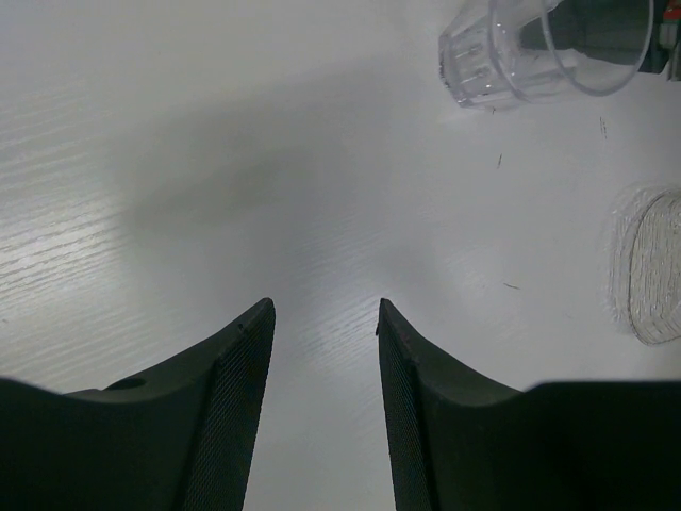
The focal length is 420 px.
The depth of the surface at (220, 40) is 0.215m.
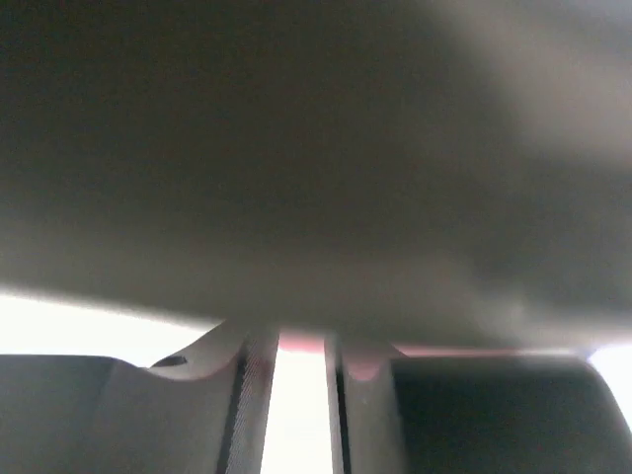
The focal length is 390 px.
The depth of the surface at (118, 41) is 0.130m.
